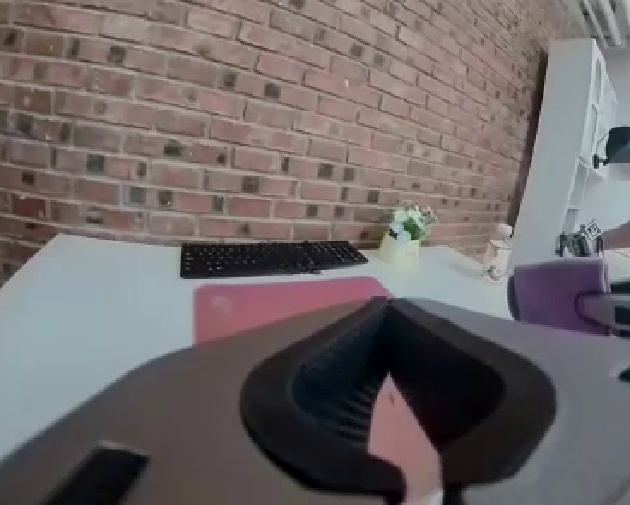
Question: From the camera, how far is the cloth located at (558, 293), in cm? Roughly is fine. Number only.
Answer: 23

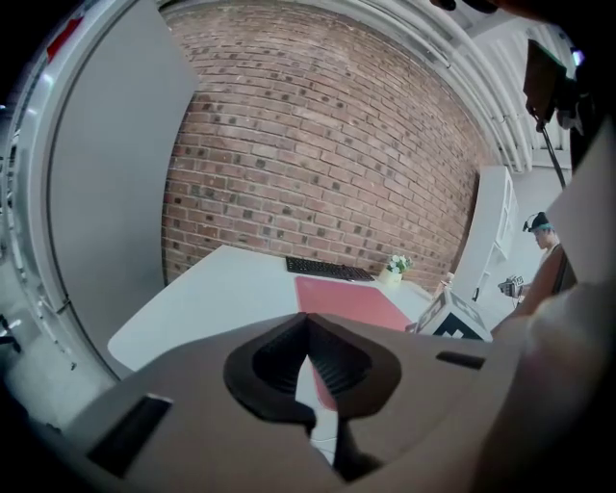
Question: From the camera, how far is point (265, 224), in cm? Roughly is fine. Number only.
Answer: 65

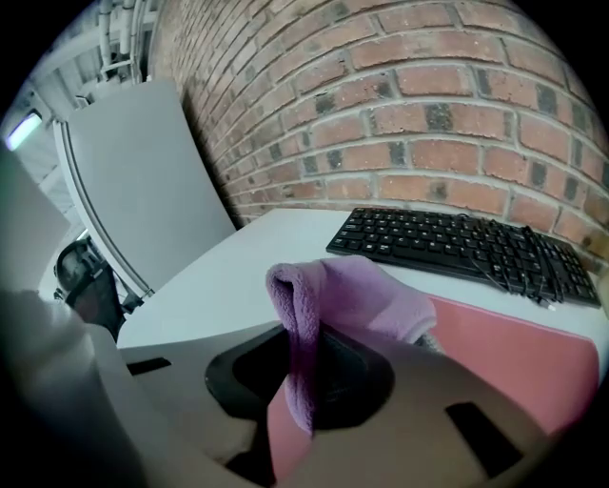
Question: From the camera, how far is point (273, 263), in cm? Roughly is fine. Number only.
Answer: 23

